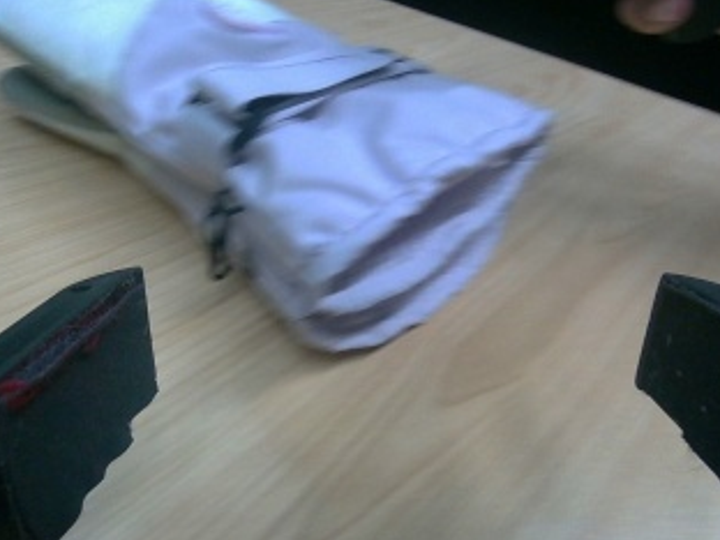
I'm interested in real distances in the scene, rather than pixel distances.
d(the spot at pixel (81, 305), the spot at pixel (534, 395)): 13.7 centimeters.
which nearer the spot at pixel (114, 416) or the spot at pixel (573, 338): The spot at pixel (114, 416).
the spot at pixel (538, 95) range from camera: 36.9 centimeters.
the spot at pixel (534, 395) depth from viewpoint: 16.2 centimeters.
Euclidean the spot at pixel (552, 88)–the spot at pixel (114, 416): 39.4 centimeters.
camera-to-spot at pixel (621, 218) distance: 25.3 centimeters.
